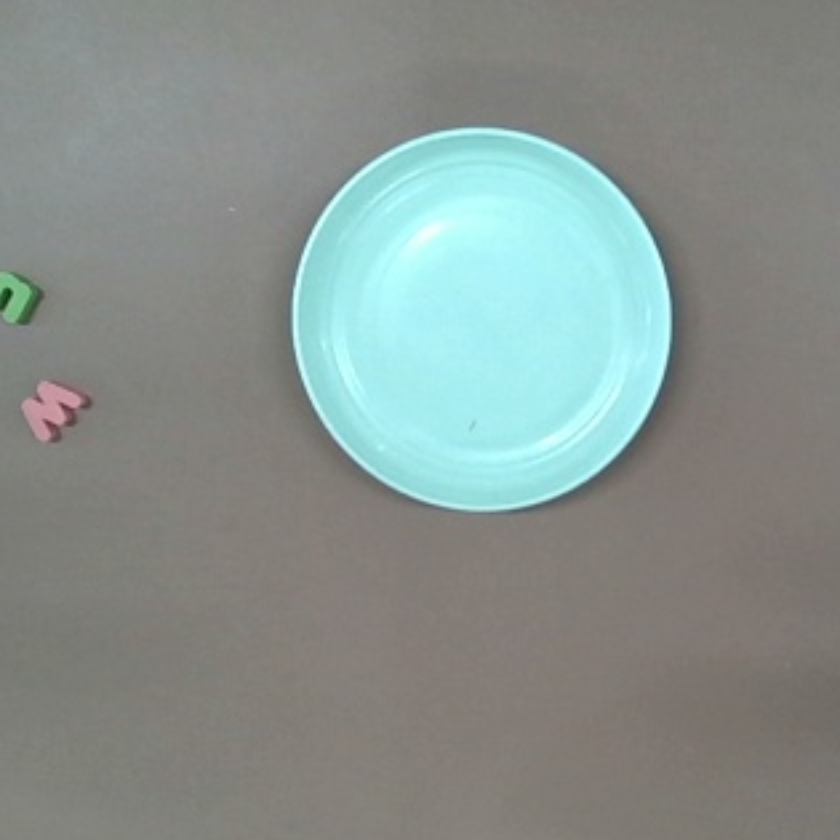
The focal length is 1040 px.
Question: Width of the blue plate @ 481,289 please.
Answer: 7.8 inches

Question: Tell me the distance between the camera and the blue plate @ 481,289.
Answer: 21.9 inches

